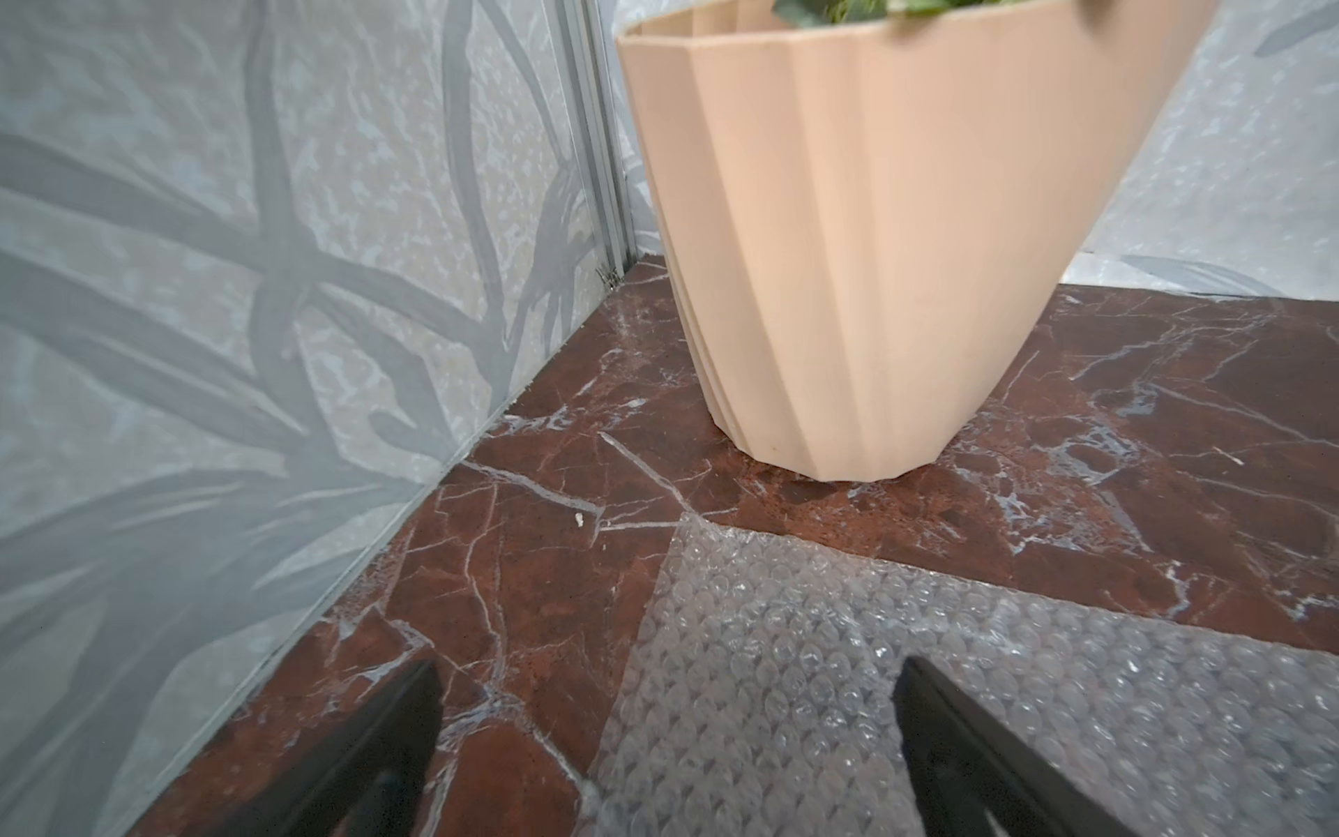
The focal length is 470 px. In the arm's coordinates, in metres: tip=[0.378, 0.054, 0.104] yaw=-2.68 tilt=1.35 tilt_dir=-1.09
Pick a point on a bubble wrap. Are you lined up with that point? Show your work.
Bubble wrap: pixel (1178, 719)
Going straight down, the gripper lands at: (697, 813)
Offset right in the picture ≈ 0.166 m
Offset up in the picture ≈ 0.019 m
Picture right, in the arm's axes = (cos(yaw), sin(yaw)) = (cos(-2.68), sin(-2.68)) = (-0.895, -0.445)
Picture up, in the arm's axes = (-sin(yaw), cos(yaw)) = (0.445, -0.895)
Move = offset right * picture right + offset up * picture up = 0.166 * (-0.895, -0.445) + 0.019 * (0.445, -0.895) = (-0.140, -0.091) m
New position = tip + move = (0.378, 0.054) + (-0.140, -0.091) = (0.238, -0.037) m
Distance to move = sqrt((-0.140)^2 + (-0.091)^2) = 0.167 m
Lined up (within 0.02 m)? 0.167 >= 0.02, so no
